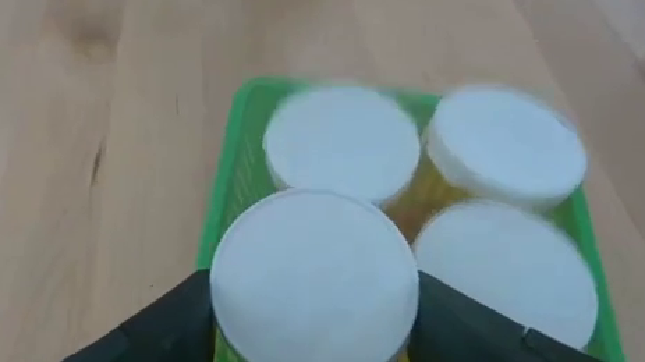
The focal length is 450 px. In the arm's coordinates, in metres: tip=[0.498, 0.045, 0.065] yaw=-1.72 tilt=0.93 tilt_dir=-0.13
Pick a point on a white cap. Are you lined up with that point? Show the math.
White cap: at (237, 302)
Spot straight below the gripper: (306, 301)
Gap right in the picture ≈ -0.015 m
Gap up in the picture ≈ -0.005 m
Picture right, in the arm's axes = (cos(yaw), sin(yaw)) = (cos(-1.72), sin(-1.72)) = (-0.149, -0.989)
Picture up, in the arm's axes = (-sin(yaw), cos(yaw)) = (0.989, -0.149)
Move = gap right × picture right + gap up × picture up = -0.015 × (-0.149, -0.989) + (-0.005) × (0.989, -0.149) = (-0.003, 0.016) m
Target = tip + move = (0.498, 0.045) + (-0.003, 0.016) = (0.495, 0.061) m
Distance to move = √((-0.003)² + 0.016²) = 0.016 m
Lined up (within 0.02 m)? 0.016 < 0.02, so yes
